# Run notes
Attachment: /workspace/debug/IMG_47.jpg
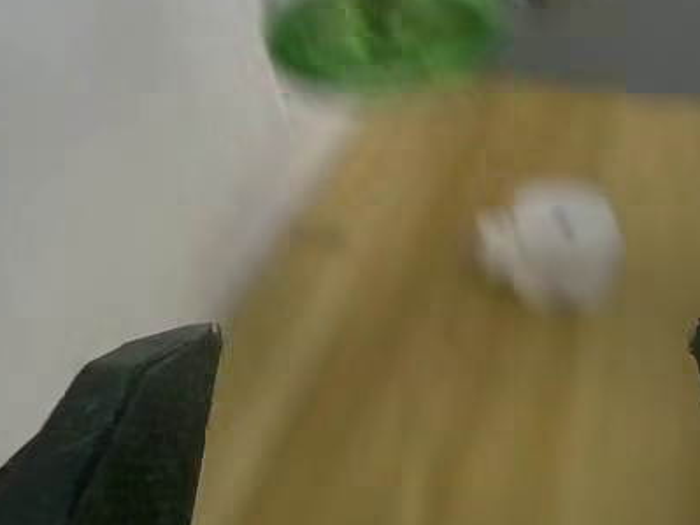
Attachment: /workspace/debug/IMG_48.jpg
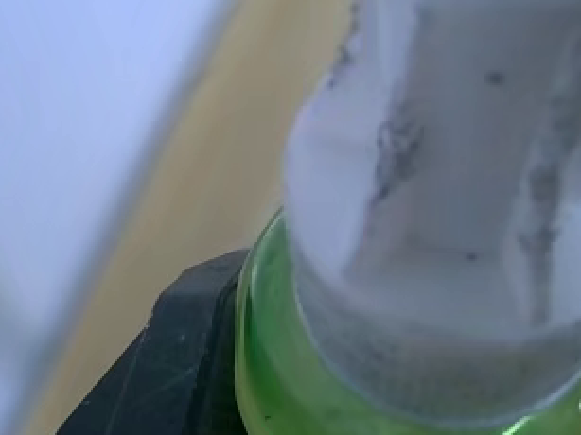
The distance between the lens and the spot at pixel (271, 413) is 0.067 m.
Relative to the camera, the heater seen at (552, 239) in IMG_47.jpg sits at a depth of 0.364 m.
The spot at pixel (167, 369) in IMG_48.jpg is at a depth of 0.067 m.
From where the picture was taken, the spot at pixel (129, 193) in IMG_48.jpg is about 0.279 m away.
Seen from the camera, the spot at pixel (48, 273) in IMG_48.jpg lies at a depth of 0.247 m.
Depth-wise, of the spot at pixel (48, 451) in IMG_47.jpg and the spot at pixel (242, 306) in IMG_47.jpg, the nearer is the spot at pixel (48, 451) in IMG_47.jpg.
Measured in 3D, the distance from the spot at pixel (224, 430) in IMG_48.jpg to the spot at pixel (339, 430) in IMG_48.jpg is 0.011 m.
